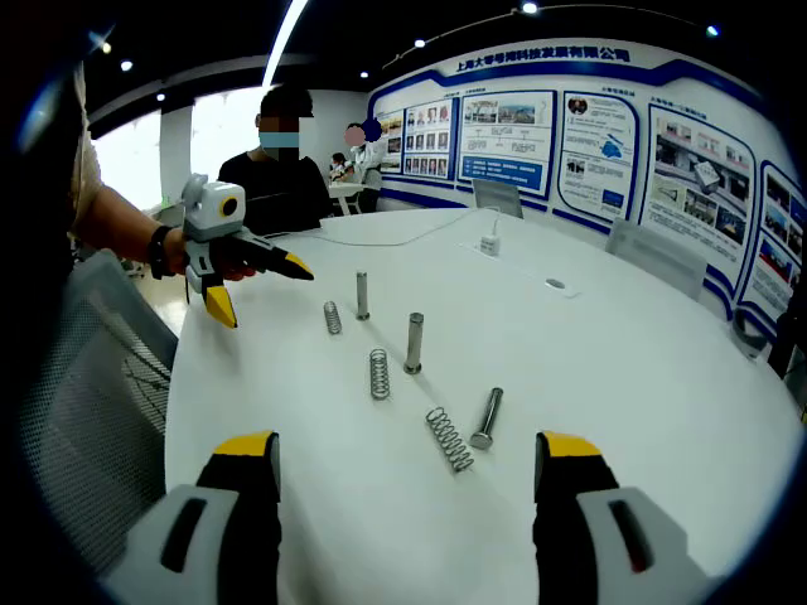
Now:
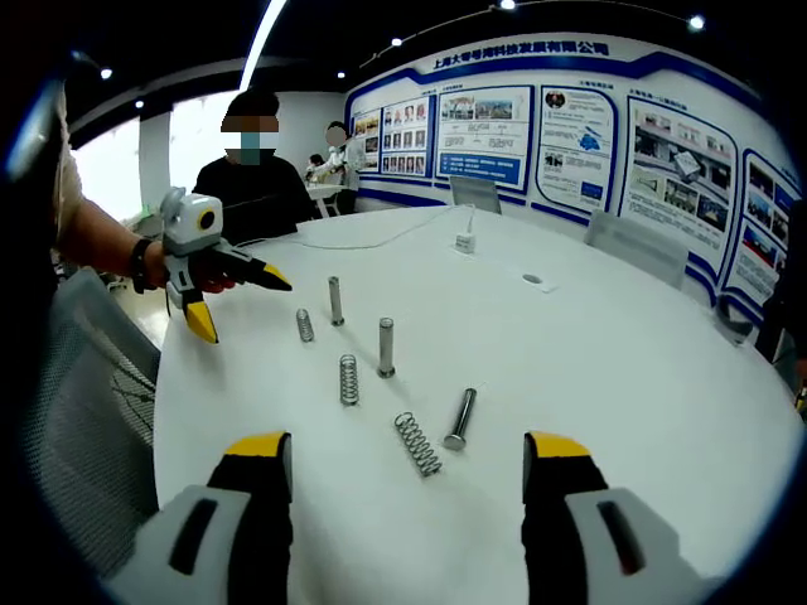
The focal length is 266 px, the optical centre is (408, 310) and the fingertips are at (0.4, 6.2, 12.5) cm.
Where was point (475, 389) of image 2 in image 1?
[502, 388]
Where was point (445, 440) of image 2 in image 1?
[472, 438]
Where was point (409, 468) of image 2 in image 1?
[439, 464]
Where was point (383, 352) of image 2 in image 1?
[412, 347]
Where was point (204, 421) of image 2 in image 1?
[221, 408]
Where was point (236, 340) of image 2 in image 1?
[257, 328]
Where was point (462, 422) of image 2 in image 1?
[489, 421]
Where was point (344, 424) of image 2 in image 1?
[372, 418]
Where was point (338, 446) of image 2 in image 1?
[364, 441]
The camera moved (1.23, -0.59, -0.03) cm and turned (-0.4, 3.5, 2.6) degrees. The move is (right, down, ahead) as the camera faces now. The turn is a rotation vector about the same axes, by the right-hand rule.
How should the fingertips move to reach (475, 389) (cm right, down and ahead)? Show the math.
In image 1: (502, 388)
Lens distortion: too large to triangulate
Estimated depth: about 23.0 cm
Right of the camera: about 6.1 cm
Down from the camera: about 7.2 cm
Offset = (right, down, depth) - fingertips = (6.1, 7.2, 23.0) - (0.4, 6.2, 12.5) = (5.7, 1.0, 10.5) cm
Is that point where the fingertips would close? no
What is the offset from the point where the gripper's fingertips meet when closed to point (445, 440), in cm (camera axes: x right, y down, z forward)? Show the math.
In image 1: (472, 438)
Lens distortion: too large to triangulate
Estimated depth: about 17.6 cm
Right of the camera: about 2.7 cm
Down from the camera: about 9.5 cm
Offset = (right, down, depth) - fingertips = (2.7, 9.5, 17.6) - (0.4, 6.2, 12.5) = (2.3, 3.3, 5.1) cm
Is that point where the fingertips would close? no
